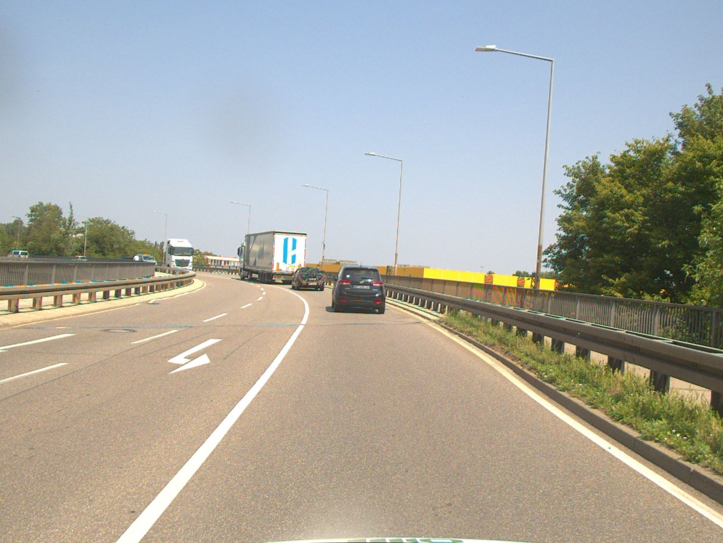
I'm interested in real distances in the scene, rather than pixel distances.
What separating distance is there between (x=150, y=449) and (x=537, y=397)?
4824 millimetres

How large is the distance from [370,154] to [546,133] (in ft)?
82.7

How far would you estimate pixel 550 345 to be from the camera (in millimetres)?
13368

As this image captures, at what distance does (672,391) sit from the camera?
7.76m

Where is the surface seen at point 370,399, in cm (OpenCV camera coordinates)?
(11, 145, 869)

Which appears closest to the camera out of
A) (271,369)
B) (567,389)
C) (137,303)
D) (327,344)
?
(567,389)

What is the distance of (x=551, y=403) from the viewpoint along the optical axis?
862 centimetres

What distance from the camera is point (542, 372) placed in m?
10.2

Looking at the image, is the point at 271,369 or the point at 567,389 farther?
the point at 271,369

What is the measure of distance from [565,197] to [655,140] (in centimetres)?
508

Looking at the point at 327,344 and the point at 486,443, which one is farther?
the point at 327,344

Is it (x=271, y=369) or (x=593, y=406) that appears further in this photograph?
(x=271, y=369)

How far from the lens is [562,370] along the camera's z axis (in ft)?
30.6

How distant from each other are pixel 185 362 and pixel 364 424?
205 inches

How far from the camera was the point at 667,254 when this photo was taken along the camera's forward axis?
2089cm

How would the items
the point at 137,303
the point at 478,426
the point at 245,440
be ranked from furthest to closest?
the point at 137,303 → the point at 478,426 → the point at 245,440

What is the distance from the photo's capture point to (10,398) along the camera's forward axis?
8206 mm

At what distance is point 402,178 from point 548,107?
82.8ft

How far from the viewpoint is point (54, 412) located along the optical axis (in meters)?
7.64

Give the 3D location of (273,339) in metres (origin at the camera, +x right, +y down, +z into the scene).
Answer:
(-1.91, 1.39, 15.81)

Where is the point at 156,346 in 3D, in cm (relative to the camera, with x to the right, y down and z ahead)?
(-388, 135, 1384)

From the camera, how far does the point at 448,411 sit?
318 inches

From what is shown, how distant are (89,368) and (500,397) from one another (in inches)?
236
